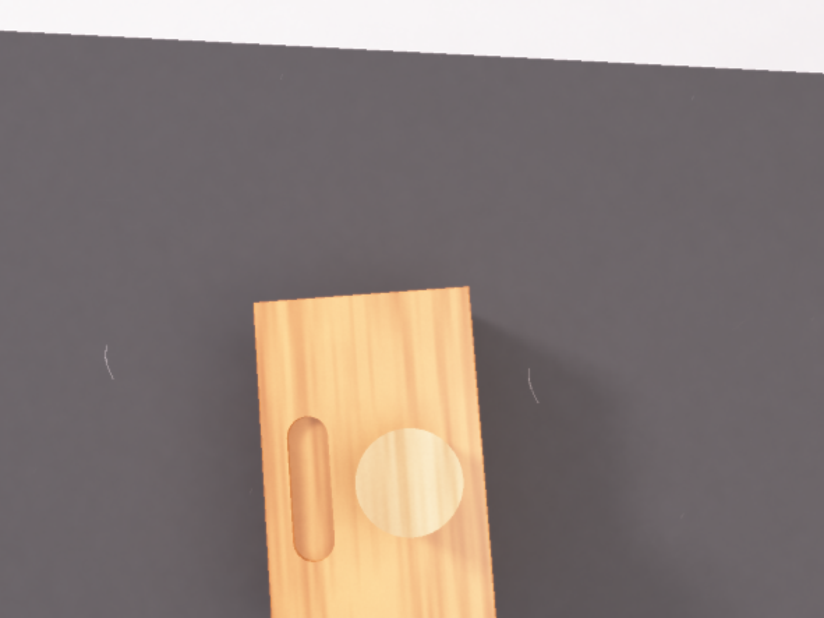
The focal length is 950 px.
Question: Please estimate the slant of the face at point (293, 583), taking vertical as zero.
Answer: about 90 deg

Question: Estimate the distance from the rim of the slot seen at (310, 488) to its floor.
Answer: about 0.005 meters

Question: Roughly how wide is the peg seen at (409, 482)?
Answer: about 0.032 meters

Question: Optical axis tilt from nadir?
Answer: about 8 deg

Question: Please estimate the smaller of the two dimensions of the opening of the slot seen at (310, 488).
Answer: about 0.014 meters

